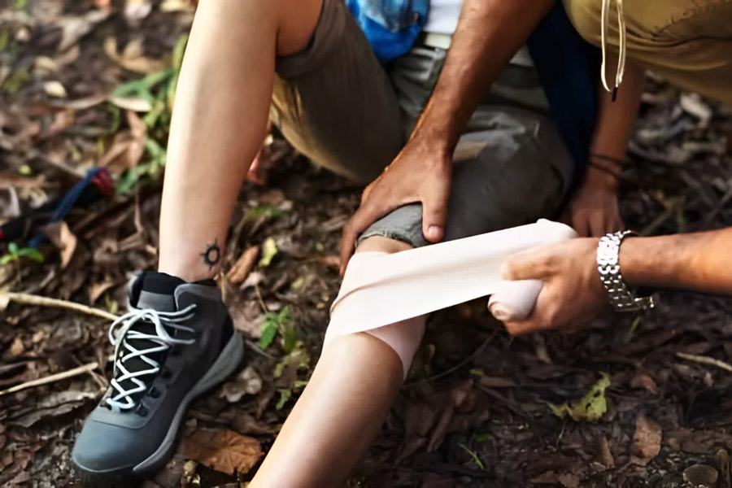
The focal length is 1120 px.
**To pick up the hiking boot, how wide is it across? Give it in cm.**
10.9 cm wide.

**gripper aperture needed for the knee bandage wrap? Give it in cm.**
Probably around 6.2 cm.

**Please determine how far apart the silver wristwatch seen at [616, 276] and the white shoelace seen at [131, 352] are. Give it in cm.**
~50.4 cm

